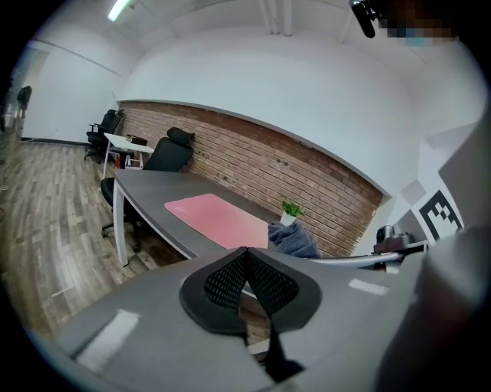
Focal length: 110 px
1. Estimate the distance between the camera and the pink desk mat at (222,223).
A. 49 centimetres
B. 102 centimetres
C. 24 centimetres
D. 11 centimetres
A
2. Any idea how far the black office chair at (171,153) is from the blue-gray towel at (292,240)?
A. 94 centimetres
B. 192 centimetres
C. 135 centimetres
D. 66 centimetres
C
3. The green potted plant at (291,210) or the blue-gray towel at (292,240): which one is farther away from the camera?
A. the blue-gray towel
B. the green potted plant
B
